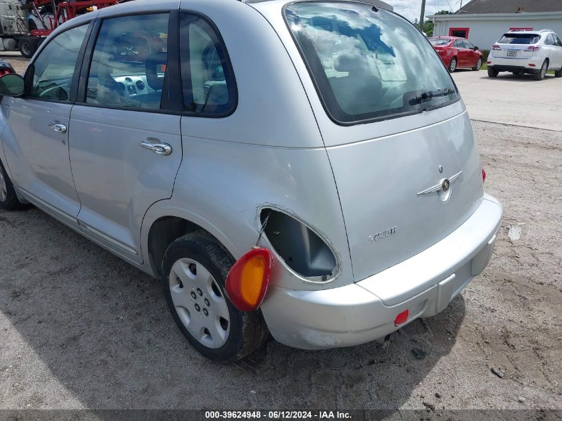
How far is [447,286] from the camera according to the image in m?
2.25

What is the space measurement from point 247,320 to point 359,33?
5.24ft

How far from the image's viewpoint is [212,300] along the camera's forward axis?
2420mm

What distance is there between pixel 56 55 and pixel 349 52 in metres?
2.36

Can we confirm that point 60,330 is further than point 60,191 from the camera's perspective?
No

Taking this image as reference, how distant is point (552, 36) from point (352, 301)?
69.0ft

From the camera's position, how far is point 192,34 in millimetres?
2399

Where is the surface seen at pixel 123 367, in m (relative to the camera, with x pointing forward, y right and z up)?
(2.62, -0.89, -0.89)

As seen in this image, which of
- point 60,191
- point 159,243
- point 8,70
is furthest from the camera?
point 8,70

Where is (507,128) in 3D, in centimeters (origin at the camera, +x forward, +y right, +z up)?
(869, 425, 154)

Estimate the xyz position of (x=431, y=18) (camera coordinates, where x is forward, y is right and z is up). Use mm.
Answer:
(38649, 12544, 16079)

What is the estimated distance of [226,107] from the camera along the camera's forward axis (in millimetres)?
2215

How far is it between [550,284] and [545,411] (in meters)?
1.36

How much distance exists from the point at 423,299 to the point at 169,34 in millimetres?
1901

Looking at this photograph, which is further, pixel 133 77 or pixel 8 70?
pixel 8 70

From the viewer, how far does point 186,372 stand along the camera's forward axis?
102 inches

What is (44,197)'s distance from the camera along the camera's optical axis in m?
3.76

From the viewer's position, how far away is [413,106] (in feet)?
7.90

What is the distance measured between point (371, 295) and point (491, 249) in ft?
3.51

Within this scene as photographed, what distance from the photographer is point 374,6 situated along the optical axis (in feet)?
8.87

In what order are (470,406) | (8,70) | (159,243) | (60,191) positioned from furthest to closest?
(8,70)
(60,191)
(159,243)
(470,406)

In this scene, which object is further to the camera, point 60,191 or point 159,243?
point 60,191

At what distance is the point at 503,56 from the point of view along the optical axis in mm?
17682
